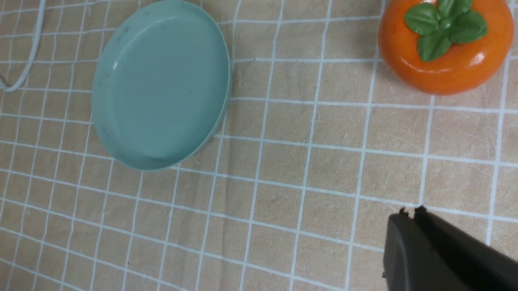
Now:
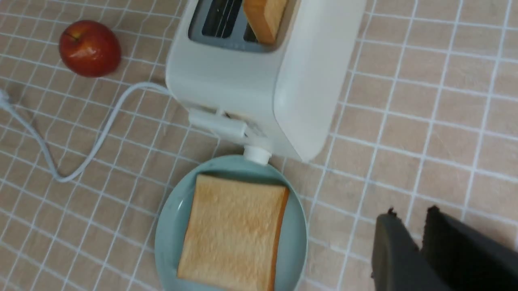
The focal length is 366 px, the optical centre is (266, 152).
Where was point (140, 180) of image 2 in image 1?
[76, 64]
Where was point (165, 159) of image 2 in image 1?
[93, 36]
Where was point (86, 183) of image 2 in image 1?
[32, 86]
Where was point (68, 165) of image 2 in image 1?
[13, 75]
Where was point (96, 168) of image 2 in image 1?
[38, 69]
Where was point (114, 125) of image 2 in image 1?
[45, 24]
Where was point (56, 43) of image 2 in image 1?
out of view
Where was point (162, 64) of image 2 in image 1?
out of view
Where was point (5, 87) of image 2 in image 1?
out of view
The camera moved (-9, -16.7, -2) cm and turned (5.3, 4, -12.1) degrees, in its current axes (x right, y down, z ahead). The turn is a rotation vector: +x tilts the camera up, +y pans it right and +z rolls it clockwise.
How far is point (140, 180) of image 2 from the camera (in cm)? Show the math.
Same point in image 1: (76, 64)
Lens distortion: small
With the camera's turn undone = (76, 64) rotated by (-5.3, -4, 12.1) degrees = (67, 55)
Shift in y = 55 - 180 = -125 px
Pixels from centre = 55 - 152 = -97 px
Depth = (focal length * move down - pixels from centre * move ahead) / shift = (366 * (-16.7) - (-97) * (-2)) / (-125) = (-6112.2 - 194) / (-125) = -6306.2 / (-125) = 50.4 cm
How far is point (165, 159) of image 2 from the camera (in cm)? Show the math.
Same point in image 1: (93, 36)
Lens distortion: small
With the camera's turn undone = (93, 36) rotated by (-5.3, -4, 12.1) degrees = (92, 33)
Shift in y = 33 - 159 = -126 px
Pixels from centre = 33 - 152 = -119 px
Depth = (focal length * move down - pixels from centre * move ahead) / shift = (366 * (-16.7) - (-119) * (-2)) / (-126) = (-6112.2 - 238) / (-126) = -6350.2 / (-126) = 50.4 cm
